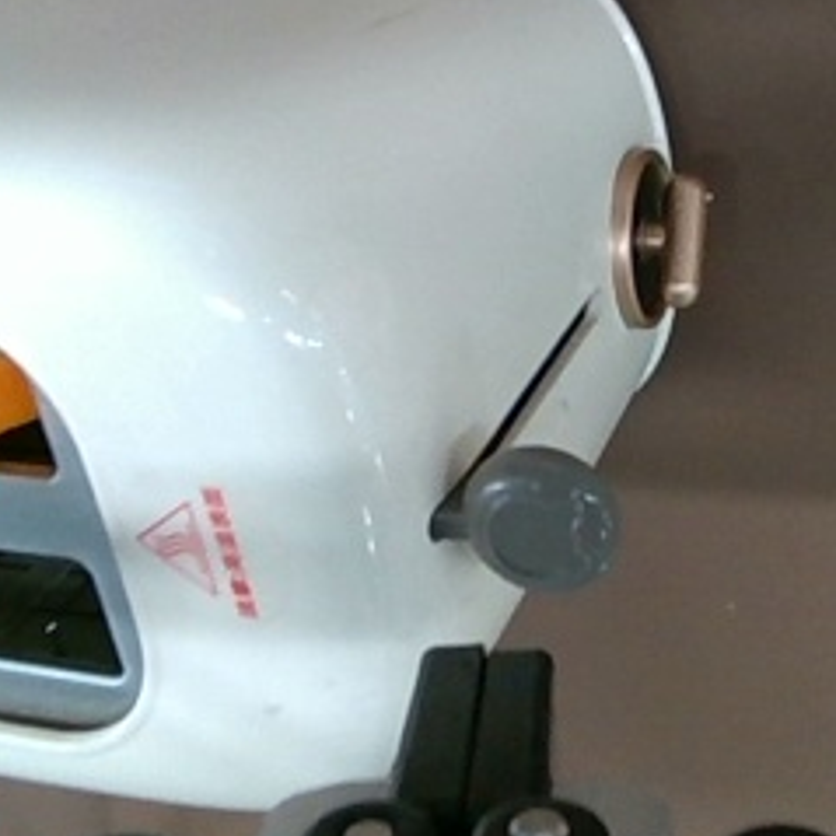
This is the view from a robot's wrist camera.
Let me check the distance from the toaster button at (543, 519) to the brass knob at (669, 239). 4.1 inches
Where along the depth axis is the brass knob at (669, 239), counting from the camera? 11.5 inches
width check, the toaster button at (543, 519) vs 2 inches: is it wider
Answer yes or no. No
